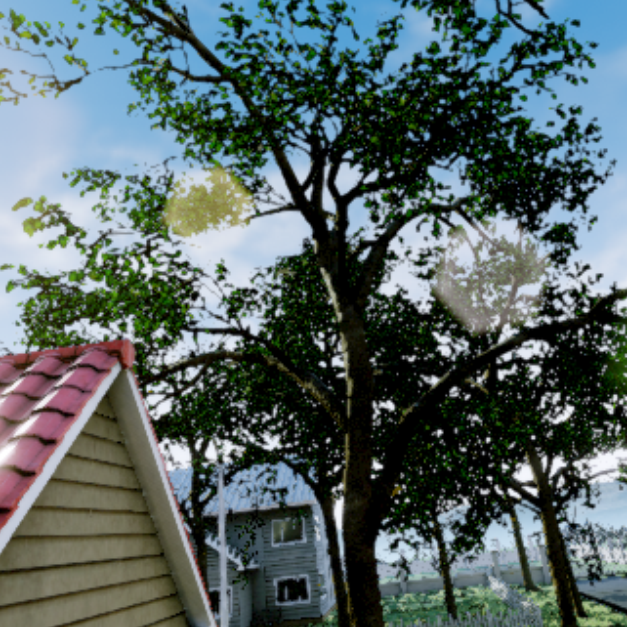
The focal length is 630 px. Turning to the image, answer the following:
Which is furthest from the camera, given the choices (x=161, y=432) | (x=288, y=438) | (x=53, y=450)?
(x=161, y=432)

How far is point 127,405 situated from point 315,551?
32.6 meters

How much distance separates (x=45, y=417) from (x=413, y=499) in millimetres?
8202

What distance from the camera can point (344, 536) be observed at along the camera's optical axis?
835cm

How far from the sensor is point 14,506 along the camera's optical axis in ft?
16.9

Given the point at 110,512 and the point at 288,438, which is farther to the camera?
the point at 288,438

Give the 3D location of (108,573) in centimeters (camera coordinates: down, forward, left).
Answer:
(274, 725, 221)

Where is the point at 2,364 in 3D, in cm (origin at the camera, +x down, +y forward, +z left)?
(52, 745, 358)

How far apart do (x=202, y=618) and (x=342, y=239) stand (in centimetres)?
572

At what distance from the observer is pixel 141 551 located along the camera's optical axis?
8147 mm

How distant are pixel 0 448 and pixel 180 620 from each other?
454 centimetres

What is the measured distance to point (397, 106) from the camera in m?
7.30

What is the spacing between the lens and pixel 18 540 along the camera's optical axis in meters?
5.71

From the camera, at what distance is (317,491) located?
25499 mm

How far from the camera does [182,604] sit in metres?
9.33

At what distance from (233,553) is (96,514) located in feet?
102

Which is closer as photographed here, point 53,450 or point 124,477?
point 53,450

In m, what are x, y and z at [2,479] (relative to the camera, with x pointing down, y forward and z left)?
(1.29, 5.33, 2.50)

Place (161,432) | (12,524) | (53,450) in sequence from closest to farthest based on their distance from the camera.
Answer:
(12,524) < (53,450) < (161,432)

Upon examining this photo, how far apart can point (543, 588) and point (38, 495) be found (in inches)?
1740

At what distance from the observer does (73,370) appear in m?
6.95

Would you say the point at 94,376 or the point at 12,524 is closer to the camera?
the point at 12,524

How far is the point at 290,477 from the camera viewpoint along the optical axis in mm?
41317
